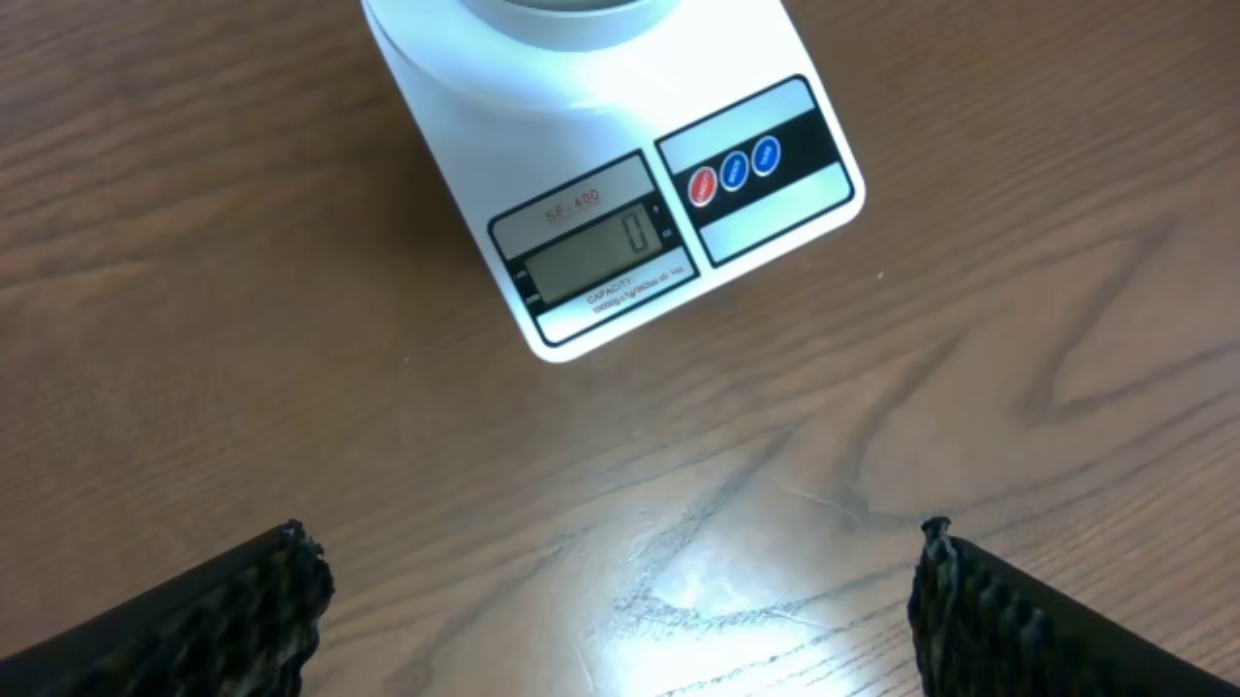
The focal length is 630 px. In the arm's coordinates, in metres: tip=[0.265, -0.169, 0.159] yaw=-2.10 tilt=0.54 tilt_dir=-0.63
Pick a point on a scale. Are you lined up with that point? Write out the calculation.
Scale: pixel (626, 119)
Spot straight below the gripper: (596, 462)
Gap right in the picture ≈ 0.009 m
Gap up in the picture ≈ 0.135 m
Picture right, in the arm's axes = (cos(yaw), sin(yaw)) = (cos(-2.10), sin(-2.10)) = (-0.505, -0.863)
Picture up, in the arm's axes = (-sin(yaw), cos(yaw)) = (0.863, -0.505)
Move = gap right × picture right + gap up × picture up = 0.009 × (-0.505, -0.863) + 0.135 × (0.863, -0.505) = (0.112, -0.076) m
Goal = tip + move = (0.265, -0.169) + (0.112, -0.076) = (0.377, -0.245) m
Length of the move = √(0.112² + (-0.076)²) = 0.135 m
Lined up (within 0.02 m)? 0.135 ≥ 0.02, so no
